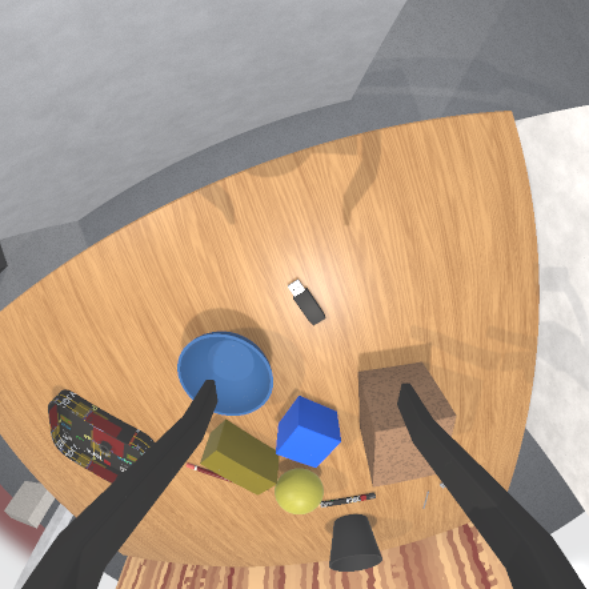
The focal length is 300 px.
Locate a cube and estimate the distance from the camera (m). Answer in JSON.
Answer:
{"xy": [308, 432], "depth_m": 0.280}

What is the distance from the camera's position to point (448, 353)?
30.7 centimetres

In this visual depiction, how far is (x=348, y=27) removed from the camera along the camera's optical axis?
35.7 centimetres

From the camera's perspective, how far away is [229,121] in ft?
2.333

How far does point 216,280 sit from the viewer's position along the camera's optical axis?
286mm

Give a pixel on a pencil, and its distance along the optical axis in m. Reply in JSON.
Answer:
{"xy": [347, 500], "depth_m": 0.385}

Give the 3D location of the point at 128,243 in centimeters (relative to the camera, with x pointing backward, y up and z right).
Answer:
(-27.4, 5.5, -17.1)

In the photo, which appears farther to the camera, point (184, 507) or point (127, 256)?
point (184, 507)

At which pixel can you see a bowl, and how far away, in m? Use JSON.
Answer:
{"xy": [228, 371], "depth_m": 0.314}

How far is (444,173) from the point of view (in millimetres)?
247

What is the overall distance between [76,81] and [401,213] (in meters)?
0.436

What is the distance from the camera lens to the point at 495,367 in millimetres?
313

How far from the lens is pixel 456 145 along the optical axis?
23.7 cm

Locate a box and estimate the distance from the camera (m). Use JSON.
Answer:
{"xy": [389, 424], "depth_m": 0.229}

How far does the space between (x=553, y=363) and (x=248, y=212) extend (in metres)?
0.681

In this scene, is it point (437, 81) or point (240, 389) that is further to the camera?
point (437, 81)

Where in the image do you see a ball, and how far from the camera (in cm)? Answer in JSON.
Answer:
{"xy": [299, 491], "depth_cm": 31.5}

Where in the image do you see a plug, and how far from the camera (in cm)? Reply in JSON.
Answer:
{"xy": [307, 303], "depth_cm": 28.4}

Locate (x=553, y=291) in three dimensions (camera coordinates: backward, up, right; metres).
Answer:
(-0.439, 0.014, 0.516)

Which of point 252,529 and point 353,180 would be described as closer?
point 353,180

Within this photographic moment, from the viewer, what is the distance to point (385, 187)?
25.4 cm

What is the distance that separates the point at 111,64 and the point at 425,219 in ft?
1.407

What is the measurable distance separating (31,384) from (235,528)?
45.2cm
